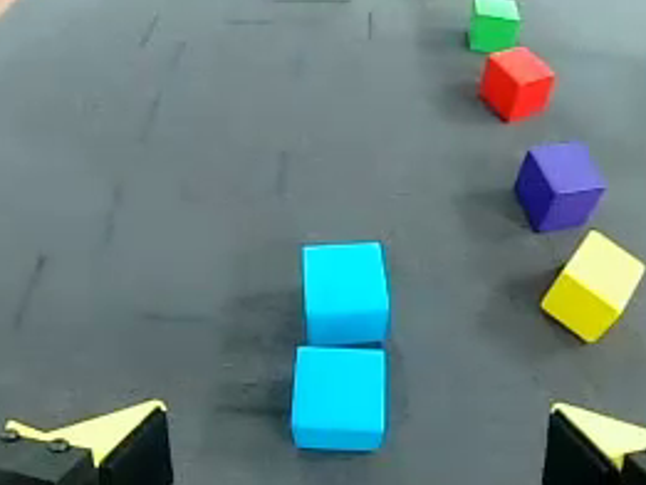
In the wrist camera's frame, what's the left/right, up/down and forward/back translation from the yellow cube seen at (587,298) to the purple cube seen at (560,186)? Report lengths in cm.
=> 0 cm left; 5 cm up; 3 cm forward
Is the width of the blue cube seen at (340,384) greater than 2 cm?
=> yes
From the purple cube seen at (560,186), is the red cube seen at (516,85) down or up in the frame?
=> up
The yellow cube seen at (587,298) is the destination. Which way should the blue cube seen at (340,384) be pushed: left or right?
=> right
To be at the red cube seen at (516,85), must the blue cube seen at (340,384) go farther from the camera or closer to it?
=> farther
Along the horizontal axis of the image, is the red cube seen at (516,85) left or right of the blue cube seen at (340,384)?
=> right
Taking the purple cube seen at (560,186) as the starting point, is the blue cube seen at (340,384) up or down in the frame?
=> down
